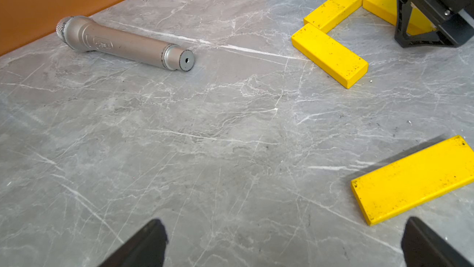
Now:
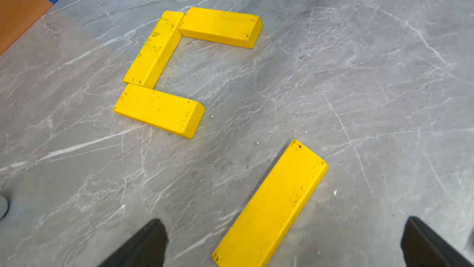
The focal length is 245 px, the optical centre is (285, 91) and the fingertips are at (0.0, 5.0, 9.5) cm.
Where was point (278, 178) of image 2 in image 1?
[432, 157]
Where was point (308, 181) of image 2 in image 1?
[463, 175]
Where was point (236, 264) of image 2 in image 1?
[372, 199]
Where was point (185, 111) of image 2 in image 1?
[355, 65]
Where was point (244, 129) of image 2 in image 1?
[399, 105]
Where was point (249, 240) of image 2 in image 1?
[389, 189]
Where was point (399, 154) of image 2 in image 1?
out of view
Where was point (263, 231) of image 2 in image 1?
[404, 189]
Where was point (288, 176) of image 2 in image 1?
[443, 160]
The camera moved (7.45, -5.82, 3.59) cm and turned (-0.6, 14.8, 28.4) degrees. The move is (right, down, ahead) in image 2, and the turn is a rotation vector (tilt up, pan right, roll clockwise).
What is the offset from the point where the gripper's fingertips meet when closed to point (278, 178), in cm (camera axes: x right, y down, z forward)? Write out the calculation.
In image 1: (432, 157)
Lens distortion: small
Corrected for the turn = (432, 157) rotated by (0.6, -14.8, -28.4) degrees = (369, 92)
Parallax in x = 369 − 278 = 91 px
Pixels from centre = 369 − 285 = 84 px
Depth = (focal length × move right − pixels from centre × move ahead) / parallax = (245 × 7.45 − 84 × 3.59) / 91 = (1825.25 − 301.56) / 91 = 1523.69 / 91 = 16.7 cm
Right of the camera ≈ -0.5 cm
Down from the camera ≈ 5.6 cm
From the fingertips = (right, down, depth) − fingertips = (-0.5, 5.6, 16.7) − (0.0, 5.0, 9.5) = (-0.5, 0.6, 7.2) cm
Between the fingers? no
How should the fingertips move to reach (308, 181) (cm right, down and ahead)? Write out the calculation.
In image 1: (463, 175)
Lens distortion: small
Corrected for the turn = (463, 175) rotated by (0.6, -14.8, -28.4) degrees = (396, 93)
Parallax in x = 396 − 308 = 88 px
Pixels from centre = 396 − 285 = 111 px
Depth = (focal length × move right − pixels from centre × move ahead) / parallax = (245 × 7.45 − 111 × 3.59) / 88 = (1825.25 − 398.49) / 88 = 1426.76 / 88 = 16.2 cm
Right of the camera ≈ 1.5 cm
Down from the camera ≈ 5.5 cm
From the fingertips = (right, down, depth) − fingertips = (1.5, 5.5, 16.2) − (0.0, 5.0, 9.5) = (1.5, 0.5, 6.7) cm
Between the fingers? no
